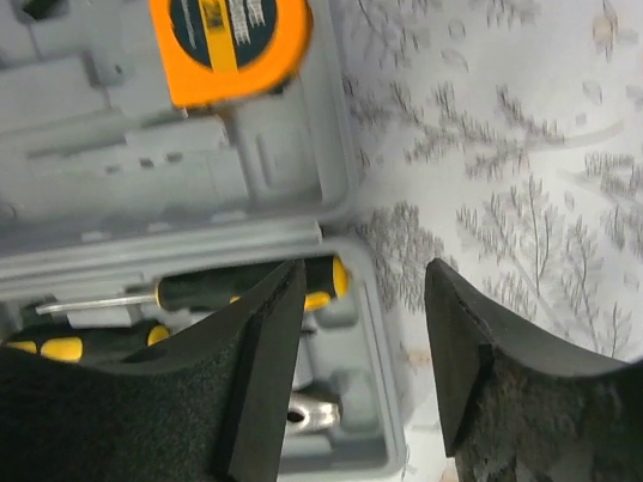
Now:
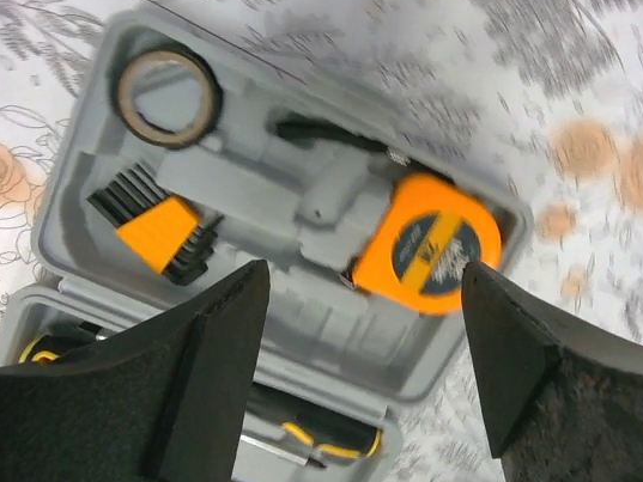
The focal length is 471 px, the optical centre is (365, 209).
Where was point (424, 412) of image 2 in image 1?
hidden
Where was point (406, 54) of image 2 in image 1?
out of view
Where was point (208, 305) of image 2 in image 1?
on the gripper
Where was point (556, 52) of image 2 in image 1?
out of view
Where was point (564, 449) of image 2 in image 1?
on the gripper
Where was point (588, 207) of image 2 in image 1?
out of view
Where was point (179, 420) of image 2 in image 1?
on the gripper
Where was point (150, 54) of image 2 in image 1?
out of view
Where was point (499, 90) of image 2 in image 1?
out of view
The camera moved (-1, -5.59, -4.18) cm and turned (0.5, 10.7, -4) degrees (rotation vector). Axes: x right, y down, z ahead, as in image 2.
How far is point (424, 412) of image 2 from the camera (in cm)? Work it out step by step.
In image 1: hidden, so can't triangulate
Estimated depth ≈ 26.4 cm
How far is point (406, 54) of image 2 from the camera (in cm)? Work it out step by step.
In image 1: out of view, so can't triangulate
Estimated depth ≈ 21.3 cm
